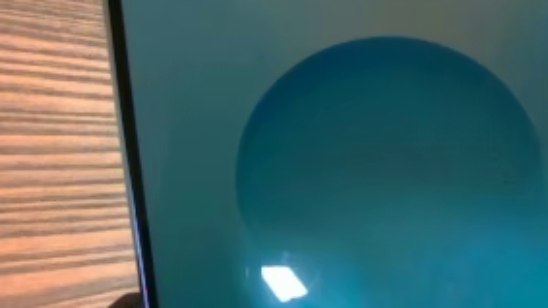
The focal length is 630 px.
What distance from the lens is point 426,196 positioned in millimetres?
83

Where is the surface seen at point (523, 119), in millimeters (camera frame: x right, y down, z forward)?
(32, -4, 76)

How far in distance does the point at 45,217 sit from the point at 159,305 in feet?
0.663

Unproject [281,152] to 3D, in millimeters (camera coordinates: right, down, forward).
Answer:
(1, 0, 83)

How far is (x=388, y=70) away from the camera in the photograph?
77 mm

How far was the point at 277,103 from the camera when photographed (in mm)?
81

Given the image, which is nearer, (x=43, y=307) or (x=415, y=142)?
(x=415, y=142)

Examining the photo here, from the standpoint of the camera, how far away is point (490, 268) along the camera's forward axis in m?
0.085

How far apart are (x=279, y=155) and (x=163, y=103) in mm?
16

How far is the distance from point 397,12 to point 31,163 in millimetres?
212

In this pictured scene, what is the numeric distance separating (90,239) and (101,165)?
0.044 m

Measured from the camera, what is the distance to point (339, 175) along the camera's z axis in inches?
3.28

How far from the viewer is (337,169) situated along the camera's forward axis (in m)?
0.083

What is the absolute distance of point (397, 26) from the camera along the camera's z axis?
0.245ft

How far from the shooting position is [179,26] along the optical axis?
0.078 meters

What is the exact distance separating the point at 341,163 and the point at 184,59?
0.024 meters

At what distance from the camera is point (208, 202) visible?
0.284 feet

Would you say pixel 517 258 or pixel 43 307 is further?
pixel 43 307

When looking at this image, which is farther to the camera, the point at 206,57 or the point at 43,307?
the point at 43,307

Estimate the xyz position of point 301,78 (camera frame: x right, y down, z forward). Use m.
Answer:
(0.004, -0.010, 0.079)
